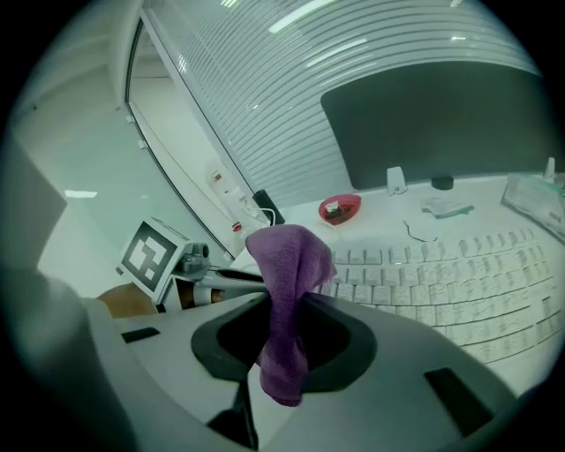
- Which is nearest the camera out of point [341, 109] and point [388, 197]?
- Point [341, 109] is the nearer one.
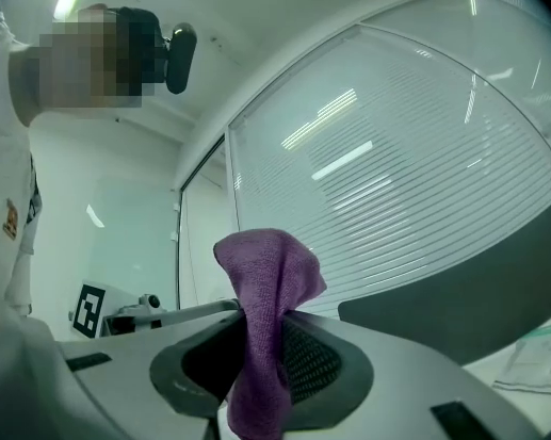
- Which is nearest the camera out of point [197, 249] and point [345, 167]?
- Point [345, 167] is the nearer one.
